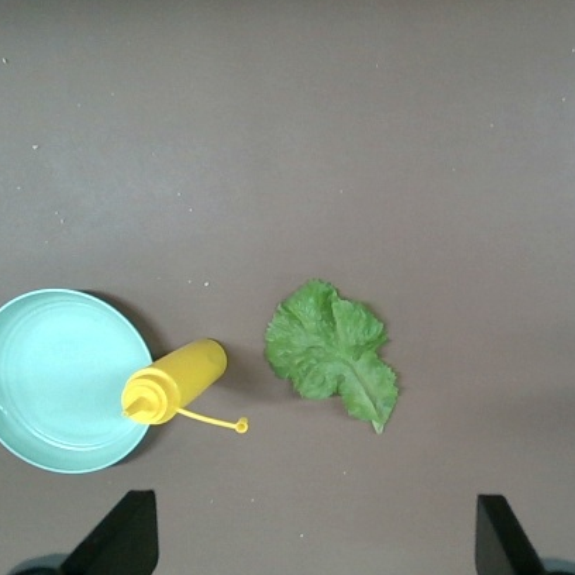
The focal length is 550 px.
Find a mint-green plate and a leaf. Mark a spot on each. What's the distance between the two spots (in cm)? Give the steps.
Mint-green plate: at (58, 354), depth ≈ 57.9 cm
Leaf: at (323, 337), depth ≈ 55.6 cm
Difference in the image plane ≈ 28.6 cm
Depth difference = 57.9 - 55.6 = 2.3 cm
Total distance = √(difference in the image plane² + depth difference²) = √(28.6² + 2.3²) = 28.7 cm
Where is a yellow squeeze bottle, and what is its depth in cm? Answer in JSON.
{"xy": [158, 393], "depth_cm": 42.7}
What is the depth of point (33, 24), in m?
0.539
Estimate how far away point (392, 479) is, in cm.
58.4
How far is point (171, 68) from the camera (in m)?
0.538
